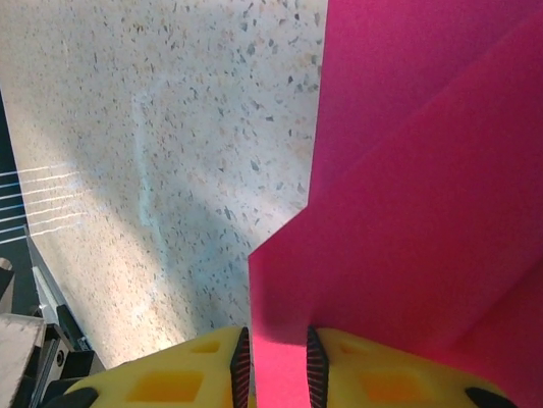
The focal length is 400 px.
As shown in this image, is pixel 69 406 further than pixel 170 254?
No

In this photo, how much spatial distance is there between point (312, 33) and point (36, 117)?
0.37m

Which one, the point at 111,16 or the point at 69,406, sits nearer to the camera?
the point at 69,406

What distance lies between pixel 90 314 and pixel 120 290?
0.450 feet

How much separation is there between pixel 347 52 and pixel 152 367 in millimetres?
73

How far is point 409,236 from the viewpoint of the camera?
0.07 metres

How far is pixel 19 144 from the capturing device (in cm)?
49.6

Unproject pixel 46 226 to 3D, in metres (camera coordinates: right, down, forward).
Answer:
(-0.268, 0.027, 0.473)

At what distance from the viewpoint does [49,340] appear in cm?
15.3

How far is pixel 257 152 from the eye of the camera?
125 millimetres

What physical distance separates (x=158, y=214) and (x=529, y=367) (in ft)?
0.54

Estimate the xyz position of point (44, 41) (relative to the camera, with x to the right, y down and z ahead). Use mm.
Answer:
(-171, -123, 296)

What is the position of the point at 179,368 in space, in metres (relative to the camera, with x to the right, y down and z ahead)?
(-0.016, 0.028, 0.069)

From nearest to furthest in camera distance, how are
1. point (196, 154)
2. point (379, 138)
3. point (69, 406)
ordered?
point (69, 406) → point (379, 138) → point (196, 154)

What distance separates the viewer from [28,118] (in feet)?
1.36

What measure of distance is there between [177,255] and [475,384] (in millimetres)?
151

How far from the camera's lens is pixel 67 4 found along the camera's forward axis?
23.5cm

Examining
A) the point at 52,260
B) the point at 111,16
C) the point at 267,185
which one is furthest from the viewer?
the point at 52,260

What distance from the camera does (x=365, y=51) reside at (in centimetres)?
8.1

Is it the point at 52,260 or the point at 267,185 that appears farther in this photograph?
the point at 52,260

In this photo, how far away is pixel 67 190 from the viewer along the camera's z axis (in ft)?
1.13

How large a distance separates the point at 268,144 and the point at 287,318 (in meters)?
0.05

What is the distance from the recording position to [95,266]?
1.072 feet
